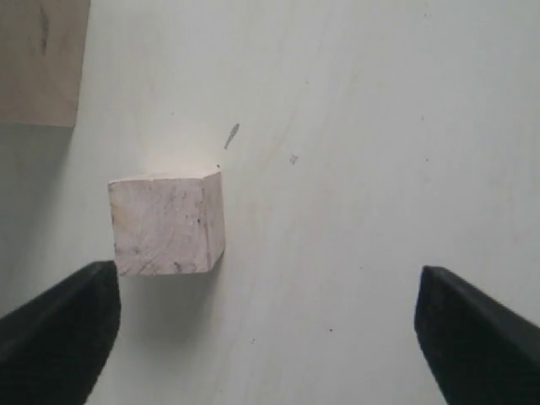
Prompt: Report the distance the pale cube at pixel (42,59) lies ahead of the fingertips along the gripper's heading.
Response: 7.9 cm

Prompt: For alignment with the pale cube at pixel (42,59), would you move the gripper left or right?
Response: left

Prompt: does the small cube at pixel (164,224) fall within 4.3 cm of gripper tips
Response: no

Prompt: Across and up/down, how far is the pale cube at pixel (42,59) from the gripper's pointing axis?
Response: 9.5 cm to the left, then 5.9 cm up

